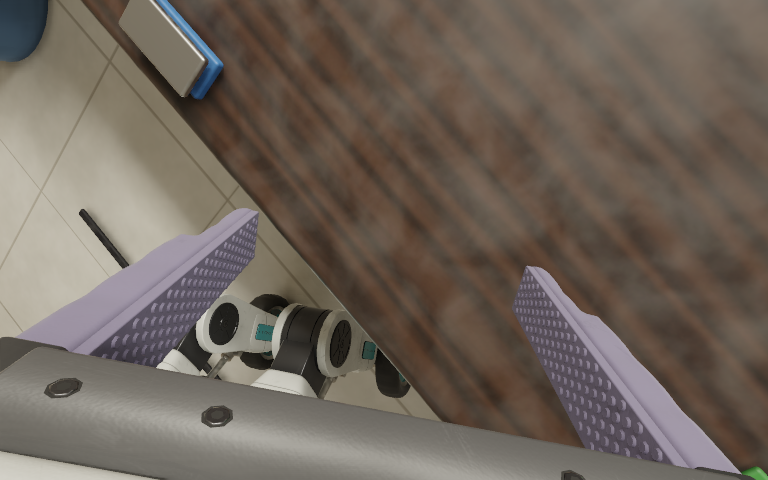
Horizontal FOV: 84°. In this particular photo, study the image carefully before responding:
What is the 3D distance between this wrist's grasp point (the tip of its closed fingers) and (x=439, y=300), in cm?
14.3

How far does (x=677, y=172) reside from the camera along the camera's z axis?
269mm

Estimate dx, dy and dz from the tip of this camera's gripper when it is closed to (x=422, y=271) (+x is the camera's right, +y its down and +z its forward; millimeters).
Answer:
(28, 15, 132)

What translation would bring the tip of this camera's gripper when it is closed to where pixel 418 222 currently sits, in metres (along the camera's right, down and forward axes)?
(0.024, -0.024, 0.125)

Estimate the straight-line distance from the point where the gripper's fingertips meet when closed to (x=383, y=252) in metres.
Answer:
0.140

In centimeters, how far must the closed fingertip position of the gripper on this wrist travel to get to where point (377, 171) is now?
14.4

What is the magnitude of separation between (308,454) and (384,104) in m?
0.294

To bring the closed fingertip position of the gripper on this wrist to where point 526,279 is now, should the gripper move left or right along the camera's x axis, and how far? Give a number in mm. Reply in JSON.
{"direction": "right", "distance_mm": 64}

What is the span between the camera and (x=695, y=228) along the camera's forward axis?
271 millimetres

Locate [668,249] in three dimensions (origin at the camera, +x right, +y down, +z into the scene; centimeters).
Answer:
(18.4, 0.6, 27.8)

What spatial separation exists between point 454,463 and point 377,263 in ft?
0.934

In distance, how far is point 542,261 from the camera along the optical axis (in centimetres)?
30.7

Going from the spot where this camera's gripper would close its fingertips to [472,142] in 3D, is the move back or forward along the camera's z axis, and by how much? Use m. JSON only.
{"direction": "forward", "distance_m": 0.100}

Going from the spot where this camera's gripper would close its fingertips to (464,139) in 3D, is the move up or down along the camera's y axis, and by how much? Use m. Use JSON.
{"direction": "up", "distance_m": 0.083}

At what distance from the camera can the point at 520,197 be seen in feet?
0.997

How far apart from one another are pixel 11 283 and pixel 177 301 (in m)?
2.196

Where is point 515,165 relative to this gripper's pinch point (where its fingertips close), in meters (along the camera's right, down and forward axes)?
(0.090, -0.063, 0.093)

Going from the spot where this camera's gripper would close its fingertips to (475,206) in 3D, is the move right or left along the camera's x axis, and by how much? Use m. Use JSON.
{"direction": "right", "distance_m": 0.065}

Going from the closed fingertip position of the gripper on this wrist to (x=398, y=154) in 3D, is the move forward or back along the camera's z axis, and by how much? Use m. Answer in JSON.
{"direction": "forward", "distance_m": 0.121}

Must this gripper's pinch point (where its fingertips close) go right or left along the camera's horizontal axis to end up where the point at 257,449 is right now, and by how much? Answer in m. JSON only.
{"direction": "left", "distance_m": 0.021}
